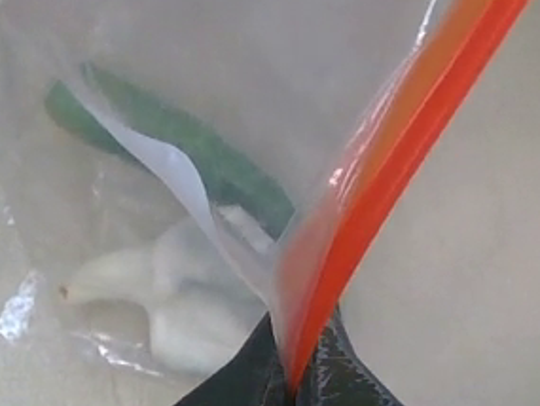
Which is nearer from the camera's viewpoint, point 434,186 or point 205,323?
point 205,323

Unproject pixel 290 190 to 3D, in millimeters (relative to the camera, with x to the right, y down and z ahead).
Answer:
(10, -6, 337)

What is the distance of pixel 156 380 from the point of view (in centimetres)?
32.9

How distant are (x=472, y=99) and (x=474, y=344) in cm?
11.9

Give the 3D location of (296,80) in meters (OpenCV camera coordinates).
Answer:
(0.013, -0.056, 0.340)

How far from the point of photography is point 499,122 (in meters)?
0.357

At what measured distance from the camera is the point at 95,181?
32.8cm

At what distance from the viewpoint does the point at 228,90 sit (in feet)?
1.105

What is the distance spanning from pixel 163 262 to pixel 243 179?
50mm

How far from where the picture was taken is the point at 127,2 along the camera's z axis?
334 millimetres

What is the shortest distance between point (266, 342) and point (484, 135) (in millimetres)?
267

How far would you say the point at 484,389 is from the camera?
0.350 m

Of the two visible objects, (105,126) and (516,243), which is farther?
(516,243)

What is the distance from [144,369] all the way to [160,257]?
0.050 metres

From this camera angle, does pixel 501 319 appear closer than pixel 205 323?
No

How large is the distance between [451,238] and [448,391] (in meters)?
0.073

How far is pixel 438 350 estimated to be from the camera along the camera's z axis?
0.348 metres

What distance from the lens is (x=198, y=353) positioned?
1.059ft

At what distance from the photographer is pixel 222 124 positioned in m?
0.335

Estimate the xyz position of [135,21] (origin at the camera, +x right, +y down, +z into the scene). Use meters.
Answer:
(-0.059, -0.081, 0.334)

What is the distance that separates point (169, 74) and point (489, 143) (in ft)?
0.515
